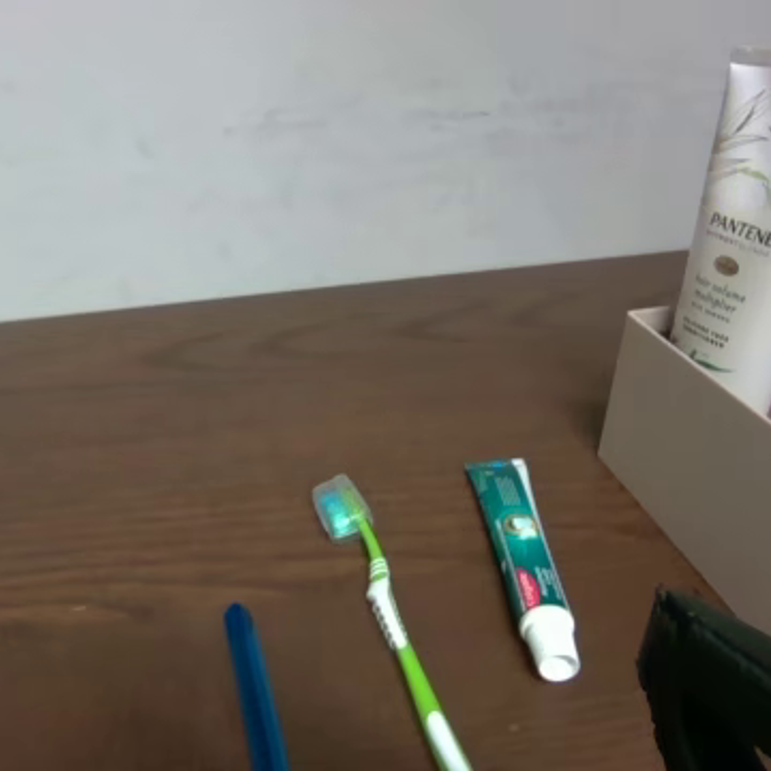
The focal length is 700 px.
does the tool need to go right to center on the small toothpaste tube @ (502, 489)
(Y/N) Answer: Y
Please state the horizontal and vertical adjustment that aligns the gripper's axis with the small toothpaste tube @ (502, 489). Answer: Right by 4.1 in, down by 5.2 in
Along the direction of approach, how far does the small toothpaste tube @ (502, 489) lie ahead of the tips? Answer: 8.9 in
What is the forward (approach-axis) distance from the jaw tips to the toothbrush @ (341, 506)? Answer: 9.0 in
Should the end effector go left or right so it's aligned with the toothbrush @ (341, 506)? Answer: Right
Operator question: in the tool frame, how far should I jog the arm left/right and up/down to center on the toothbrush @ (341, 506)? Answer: Right by 0.9 in, down by 5.6 in
